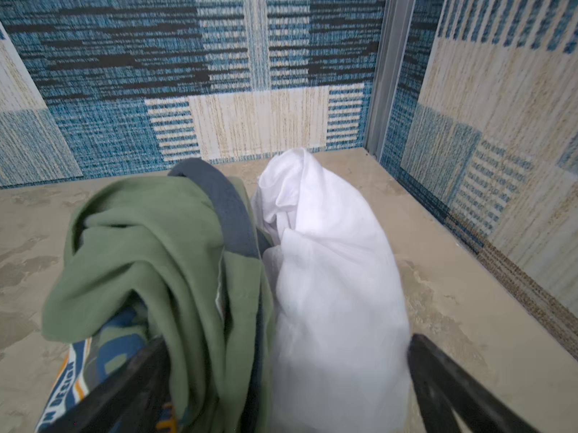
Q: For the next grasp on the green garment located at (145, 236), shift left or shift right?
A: Left.
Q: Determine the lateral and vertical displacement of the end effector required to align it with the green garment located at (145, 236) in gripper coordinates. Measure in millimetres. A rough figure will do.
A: Left 67 millimeters, up 26 millimeters.
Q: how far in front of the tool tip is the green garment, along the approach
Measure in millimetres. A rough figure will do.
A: 38 millimeters.
